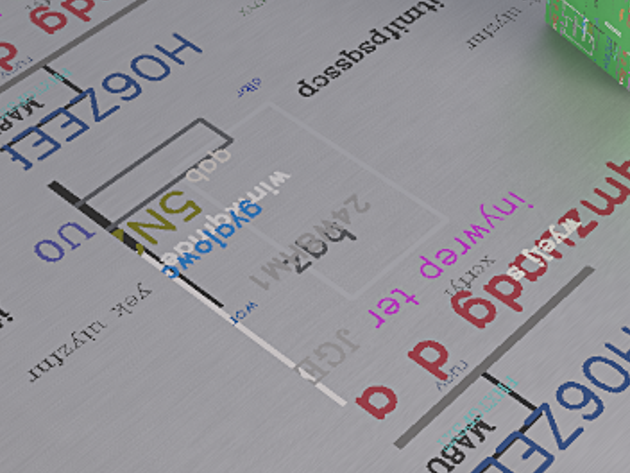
- pixel (595, 169) observed depth: 0.879 m
- pixel (494, 72) observed depth: 0.929 m
- pixel (213, 83) observed depth: 0.928 m
- pixel (289, 233) observed depth: 0.855 m
- pixel (33, 201) observed depth: 0.873 m
- pixel (120, 151) observed depth: 0.895 m
- estimated depth of pixel (602, 33): 0.914 m
